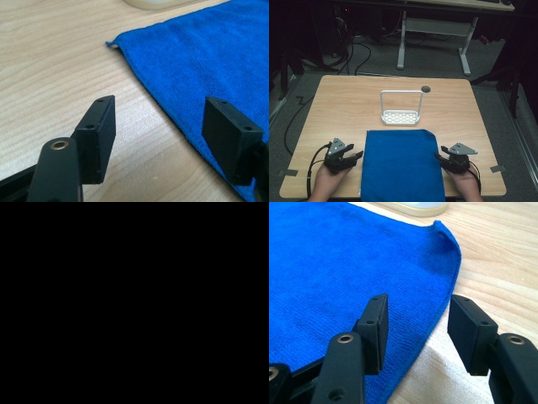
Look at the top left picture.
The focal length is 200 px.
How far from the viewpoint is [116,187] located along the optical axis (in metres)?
0.11

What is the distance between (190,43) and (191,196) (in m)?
0.14

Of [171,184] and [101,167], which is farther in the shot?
[171,184]

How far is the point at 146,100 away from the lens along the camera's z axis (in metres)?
0.15

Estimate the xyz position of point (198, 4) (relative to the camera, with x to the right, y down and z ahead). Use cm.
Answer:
(8.3, -12.5, 24.9)

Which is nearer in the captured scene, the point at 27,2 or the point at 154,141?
the point at 154,141

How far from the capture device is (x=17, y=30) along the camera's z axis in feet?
0.61

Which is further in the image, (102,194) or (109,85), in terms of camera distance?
(109,85)

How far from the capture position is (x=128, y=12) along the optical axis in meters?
0.22

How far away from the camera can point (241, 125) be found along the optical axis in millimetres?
71

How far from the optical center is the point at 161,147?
13.0cm

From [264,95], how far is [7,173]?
197 millimetres

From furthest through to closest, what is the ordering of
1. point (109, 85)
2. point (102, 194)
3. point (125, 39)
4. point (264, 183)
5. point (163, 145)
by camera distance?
point (125, 39) → point (109, 85) → point (163, 145) → point (102, 194) → point (264, 183)

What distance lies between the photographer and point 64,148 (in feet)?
0.21

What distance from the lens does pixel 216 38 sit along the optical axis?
0.20 meters

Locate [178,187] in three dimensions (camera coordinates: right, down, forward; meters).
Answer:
(0.027, 0.052, 0.116)

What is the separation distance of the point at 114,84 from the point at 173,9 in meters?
0.14

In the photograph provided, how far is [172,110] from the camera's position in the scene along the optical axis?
14.5cm

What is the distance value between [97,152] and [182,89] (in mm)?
104

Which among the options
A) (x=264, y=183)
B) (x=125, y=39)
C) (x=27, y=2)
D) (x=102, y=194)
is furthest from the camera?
(x=27, y=2)

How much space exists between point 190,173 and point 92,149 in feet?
0.25

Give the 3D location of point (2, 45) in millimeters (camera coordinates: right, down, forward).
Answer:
(-114, -48, 171)

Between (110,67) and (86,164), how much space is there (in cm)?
10.8
